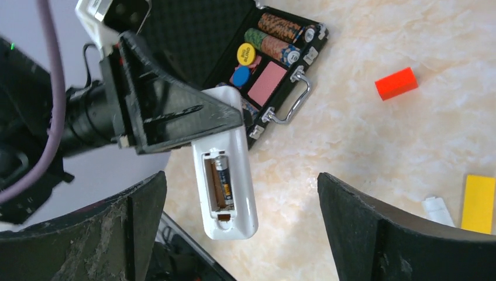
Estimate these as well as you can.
[request] Could you estimate how far the yellow block at 479,187 is from the camera, in centimeters? A rough figure will do. Reply in plain English.
[reply] From the viewpoint of this photo, the yellow block at 479,187 is 29 centimeters away.
[request] How far do the fingertips need to slide left or right to match up with the red block at 398,83, in centimeters? A rough figure will do. Reply in plain English.
[reply] The lateral offset of the red block at 398,83 from the gripper fingertips is 23 centimeters to the right.
[request] Would the red block at 398,83 remain out ahead of the end effector after it moves 9 centimeters forward?
[reply] Yes
